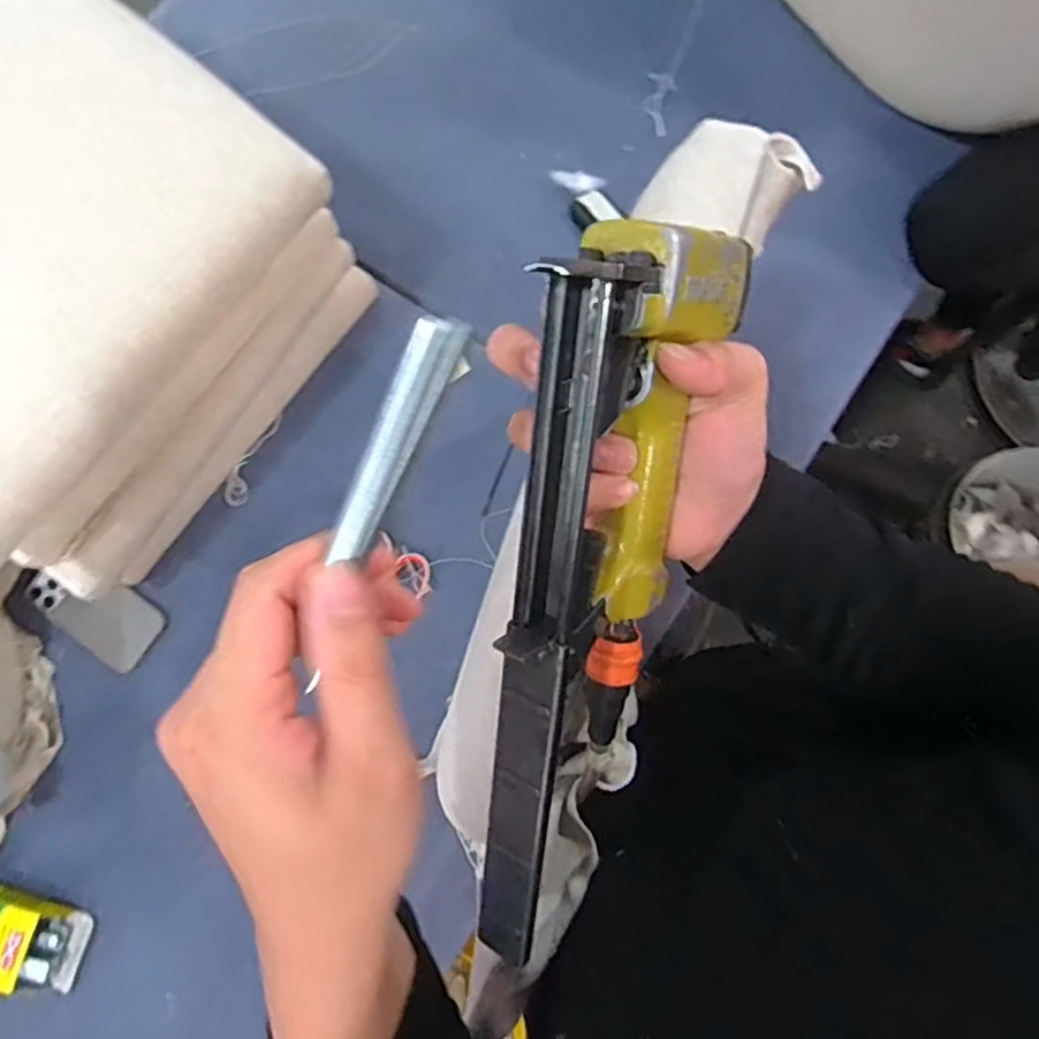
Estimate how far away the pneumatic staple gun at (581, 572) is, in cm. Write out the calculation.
Edges: (690, 225), (476, 934)
True size parallel to the image plane ≈ 31.0 cm
Apparent size = √((690 - 476)² + (934 - 225)²) = 741 px
Focal length ≈ 720 px
Depth = focal length × true size / apparent size = 720 × 31.0 / 741 = 30.1 cm
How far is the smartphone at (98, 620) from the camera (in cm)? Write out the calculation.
Edges: (36, 572), (145, 656)
True size parallel to the image plane ≈ 15.7 cm
Apparent size = √((145 - 36)² + (656 - 572)²) = 138 px
Depth = focal length × true size / apparent size = 720 × 15.7 / 138 = 81.9 cm
